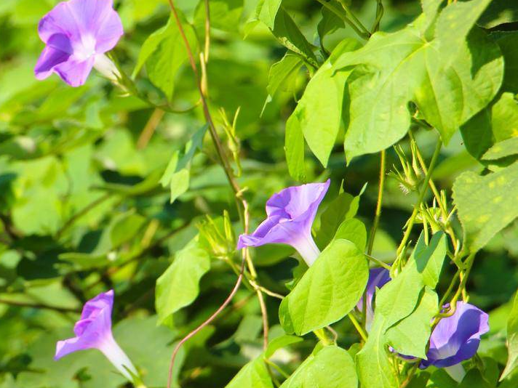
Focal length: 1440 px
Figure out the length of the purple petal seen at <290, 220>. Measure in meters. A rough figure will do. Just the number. 0.06
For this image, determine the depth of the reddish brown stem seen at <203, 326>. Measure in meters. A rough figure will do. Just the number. 0.76
